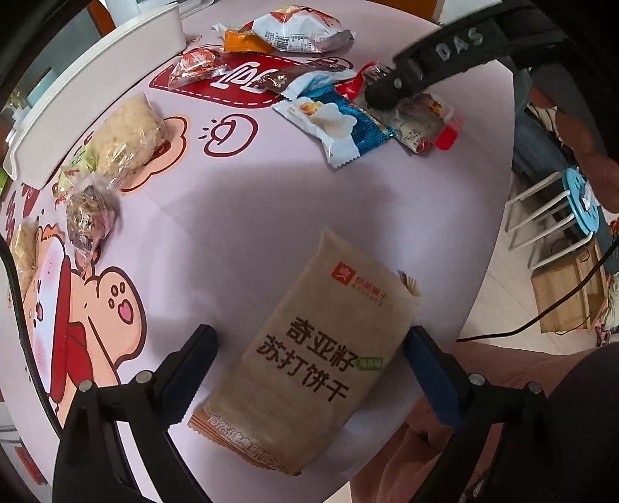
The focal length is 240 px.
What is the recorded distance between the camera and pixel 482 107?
0.552ft

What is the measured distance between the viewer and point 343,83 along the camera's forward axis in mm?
153

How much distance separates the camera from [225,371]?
111 millimetres

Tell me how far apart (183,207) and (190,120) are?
8.8 cm

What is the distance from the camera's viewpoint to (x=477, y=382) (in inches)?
2.40

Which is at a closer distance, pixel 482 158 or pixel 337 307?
pixel 337 307

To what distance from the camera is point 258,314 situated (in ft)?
0.390

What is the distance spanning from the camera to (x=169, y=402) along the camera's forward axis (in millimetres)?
62

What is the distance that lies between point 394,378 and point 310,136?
15.8 cm

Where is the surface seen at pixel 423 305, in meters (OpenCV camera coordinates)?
(0.063, 0.024, 0.119)

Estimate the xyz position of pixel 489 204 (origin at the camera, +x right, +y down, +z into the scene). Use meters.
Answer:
(0.135, -0.043, 0.136)

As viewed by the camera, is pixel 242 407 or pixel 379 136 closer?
pixel 242 407

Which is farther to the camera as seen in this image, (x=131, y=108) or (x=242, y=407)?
(x=131, y=108)

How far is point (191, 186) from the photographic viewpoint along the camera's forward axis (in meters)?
0.139

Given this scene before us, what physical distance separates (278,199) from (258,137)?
55 mm

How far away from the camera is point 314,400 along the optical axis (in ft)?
0.313

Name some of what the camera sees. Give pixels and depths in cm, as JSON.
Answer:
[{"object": "cracker pack", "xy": [321, 348], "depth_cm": 10.1}]
